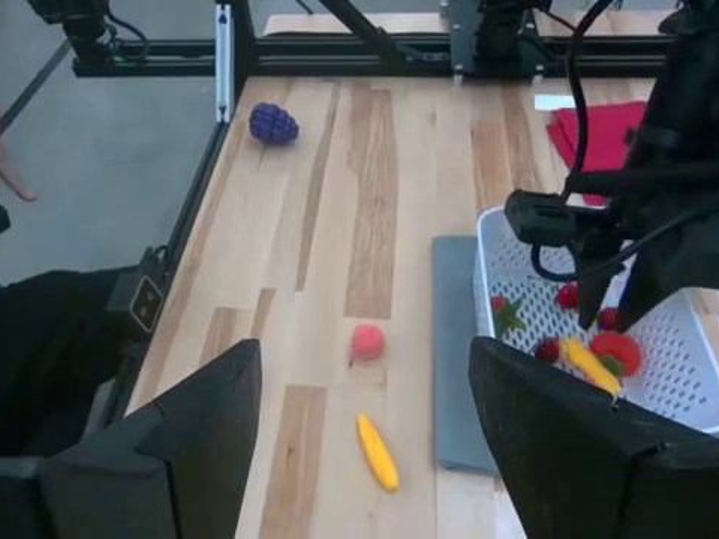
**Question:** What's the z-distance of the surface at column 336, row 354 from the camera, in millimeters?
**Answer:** I'd say 453 mm.

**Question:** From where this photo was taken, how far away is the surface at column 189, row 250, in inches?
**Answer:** 20.8 in, roughly.

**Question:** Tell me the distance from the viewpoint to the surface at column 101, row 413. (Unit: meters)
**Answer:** Depth: 0.427 m.

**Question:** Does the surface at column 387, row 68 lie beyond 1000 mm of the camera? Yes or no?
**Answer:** no

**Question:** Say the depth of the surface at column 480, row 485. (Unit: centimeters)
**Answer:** 38.6 cm or so.

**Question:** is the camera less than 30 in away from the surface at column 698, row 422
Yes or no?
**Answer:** yes

